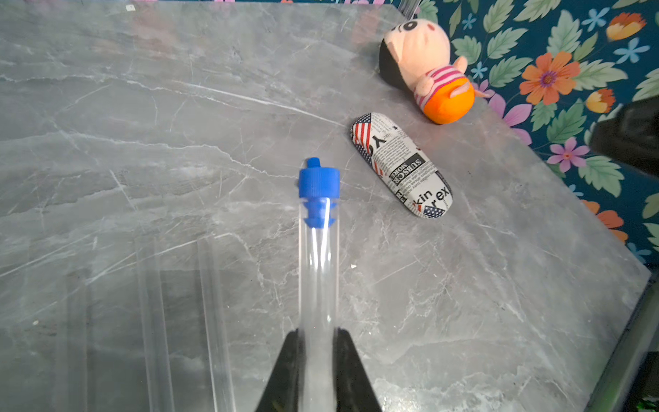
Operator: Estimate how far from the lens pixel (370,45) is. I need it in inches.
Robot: Estimated at 19.0 in.
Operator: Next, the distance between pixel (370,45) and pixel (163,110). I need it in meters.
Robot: About 0.392 m, straight-line.
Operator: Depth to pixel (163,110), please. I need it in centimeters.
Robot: It's 28.1 cm away.
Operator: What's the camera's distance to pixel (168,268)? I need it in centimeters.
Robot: Estimated at 21.0 cm.
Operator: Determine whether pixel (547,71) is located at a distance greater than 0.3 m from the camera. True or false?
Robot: True
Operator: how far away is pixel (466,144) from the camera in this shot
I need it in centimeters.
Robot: Depth: 41.7 cm.
